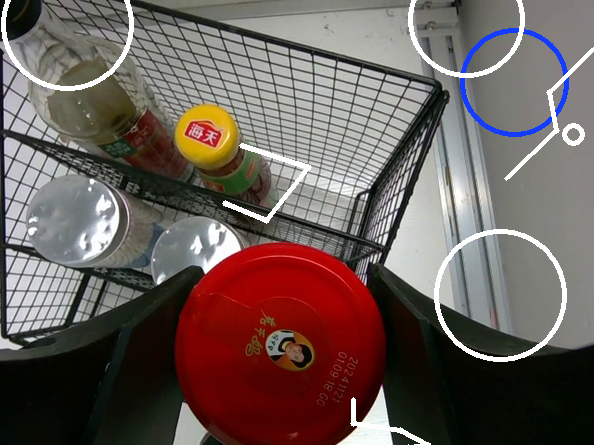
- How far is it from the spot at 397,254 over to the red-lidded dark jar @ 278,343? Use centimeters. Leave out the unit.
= 32.4
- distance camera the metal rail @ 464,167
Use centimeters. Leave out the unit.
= 43.7
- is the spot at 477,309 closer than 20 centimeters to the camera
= No.
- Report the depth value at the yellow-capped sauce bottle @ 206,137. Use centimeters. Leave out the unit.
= 19.0
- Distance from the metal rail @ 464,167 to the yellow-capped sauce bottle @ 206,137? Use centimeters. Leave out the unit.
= 35.0
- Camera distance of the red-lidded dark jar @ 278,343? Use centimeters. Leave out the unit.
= 10.3
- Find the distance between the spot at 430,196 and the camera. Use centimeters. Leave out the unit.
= 41.7
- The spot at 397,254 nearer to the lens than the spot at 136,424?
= No.
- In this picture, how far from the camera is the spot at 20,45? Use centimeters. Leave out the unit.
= 15.9
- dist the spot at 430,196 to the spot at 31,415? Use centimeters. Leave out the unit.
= 41.3
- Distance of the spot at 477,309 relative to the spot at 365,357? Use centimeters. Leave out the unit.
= 35.8
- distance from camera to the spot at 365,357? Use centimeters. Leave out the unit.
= 10.2
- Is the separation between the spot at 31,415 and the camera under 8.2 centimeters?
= Yes.
